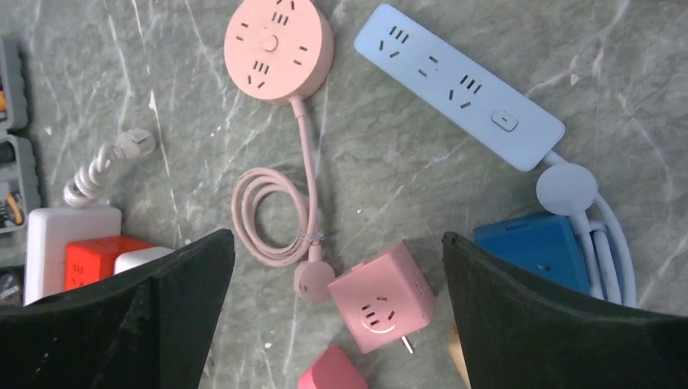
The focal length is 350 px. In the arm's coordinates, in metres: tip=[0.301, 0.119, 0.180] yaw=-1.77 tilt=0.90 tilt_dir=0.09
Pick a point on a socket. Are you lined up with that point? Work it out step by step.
Socket: pixel (505, 121)
Spot straight below the gripper: (412, 210)
Offset right in the image ≈ 0.073 m
Offset up in the image ≈ 0.069 m
Image right, in the arm's axes = (cos(yaw), sin(yaw)) = (cos(-1.77), sin(-1.77)) = (-0.198, -0.980)
Image up, in the arm's axes = (-sin(yaw), cos(yaw)) = (0.980, -0.198)
Move = offset right · image right + offset up · image up = 0.073 · (-0.198, -0.980) + 0.069 · (0.980, -0.198) = (0.053, -0.085) m
Target = tip + move = (0.301, 0.119) + (0.053, -0.085) = (0.354, 0.034) m
Distance to move = √(0.053² + (-0.085)²) = 0.100 m
Lined up (within 0.02 m)? 0.100 ≥ 0.02, so no
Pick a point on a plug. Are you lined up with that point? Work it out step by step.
Plug: pixel (380, 293)
Spot straight below the gripper: (412, 210)
Offset right in the image ≈ -0.012 m
Offset up in the image ≈ -0.057 m
Image right, in the arm's axes = (cos(yaw), sin(yaw)) = (cos(-1.77), sin(-1.77)) = (-0.198, -0.980)
Image up, in the arm's axes = (-sin(yaw), cos(yaw)) = (0.980, -0.198)
Move = offset right · image right + offset up · image up = -0.012 · (-0.198, -0.980) + (-0.057) · (0.980, -0.198) = (-0.053, 0.023) m
Target = tip + move = (0.301, 0.119) + (-0.053, 0.023) = (0.248, 0.142) m
Distance to move = √((-0.053)² + 0.023²) = 0.058 m
Lined up (within 0.02 m)? 0.058 ≥ 0.02, so no
